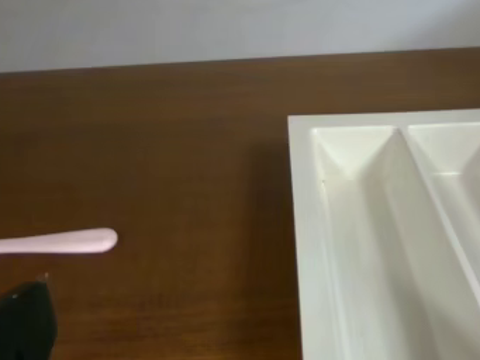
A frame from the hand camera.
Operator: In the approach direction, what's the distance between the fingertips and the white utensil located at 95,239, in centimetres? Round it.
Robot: 20 cm.
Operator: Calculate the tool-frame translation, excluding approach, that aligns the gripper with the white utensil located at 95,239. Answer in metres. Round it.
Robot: 0.13 m to the left, then 0.14 m down.
